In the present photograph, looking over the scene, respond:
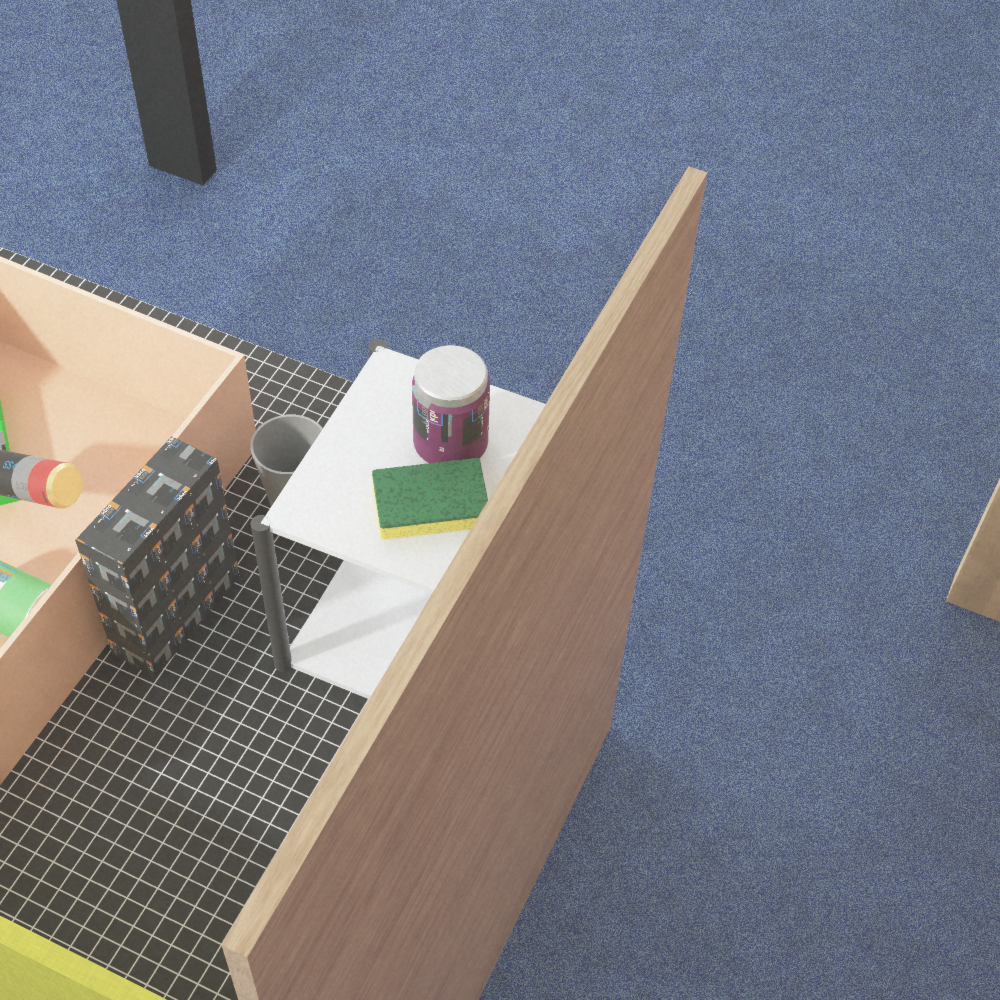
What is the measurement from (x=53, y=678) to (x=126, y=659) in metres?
0.10

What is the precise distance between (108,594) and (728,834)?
1089mm

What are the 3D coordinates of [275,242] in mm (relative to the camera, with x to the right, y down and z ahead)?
(-439, -504, 3061)

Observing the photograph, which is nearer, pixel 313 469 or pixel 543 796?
pixel 313 469

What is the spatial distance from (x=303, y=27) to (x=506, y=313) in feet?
3.17

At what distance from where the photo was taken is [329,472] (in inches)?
63.13

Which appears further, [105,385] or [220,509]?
[105,385]

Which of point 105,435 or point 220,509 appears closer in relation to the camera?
point 220,509

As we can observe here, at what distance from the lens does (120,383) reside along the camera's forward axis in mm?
2000

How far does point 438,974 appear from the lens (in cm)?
179.1

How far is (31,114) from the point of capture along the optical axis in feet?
10.72

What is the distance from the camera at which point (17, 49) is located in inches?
133.64

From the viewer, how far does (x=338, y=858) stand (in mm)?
1181

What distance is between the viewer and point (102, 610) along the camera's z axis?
1.70 meters

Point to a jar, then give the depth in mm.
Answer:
(450, 405), 1528 mm

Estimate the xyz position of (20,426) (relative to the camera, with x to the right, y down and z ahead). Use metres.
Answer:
(-0.605, -0.093, 1.976)

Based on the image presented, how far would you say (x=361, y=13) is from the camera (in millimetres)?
3504

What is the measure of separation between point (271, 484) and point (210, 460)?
0.17 m

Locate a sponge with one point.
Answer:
[428, 497]
